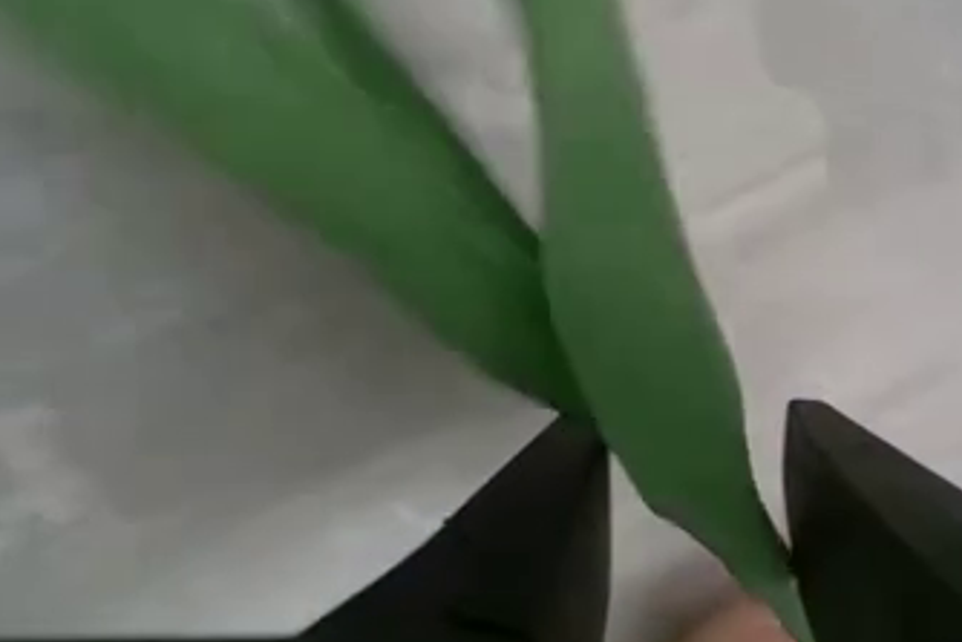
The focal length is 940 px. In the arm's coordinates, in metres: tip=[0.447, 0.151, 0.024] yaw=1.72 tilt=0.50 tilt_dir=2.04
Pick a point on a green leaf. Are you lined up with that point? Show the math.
Green leaf: at (591, 326)
Going straight down, the gripper lands at: (620, 398)
Error right in the picture ≈ -0.006 m
Error up in the picture ≈ 0.012 m
Picture right, in the arm's axes = (cos(yaw), sin(yaw)) = (cos(1.72), sin(1.72)) = (-0.149, 0.989)
Picture up, in the arm's axes = (-sin(yaw), cos(yaw)) = (-0.989, -0.149)
Move = error right × picture right + error up × picture up = -0.006 × (-0.149, 0.989) + 0.012 × (-0.989, -0.149) = (-0.011, -0.008) m
Goal = tip + move = (0.447, 0.151) + (-0.011, -0.008) = (0.436, 0.143) m
Length of the move = √((-0.011)² + (-0.008)²) = 0.014 m
Lined up (within 0.02 m)? 0.014 < 0.02, so yes
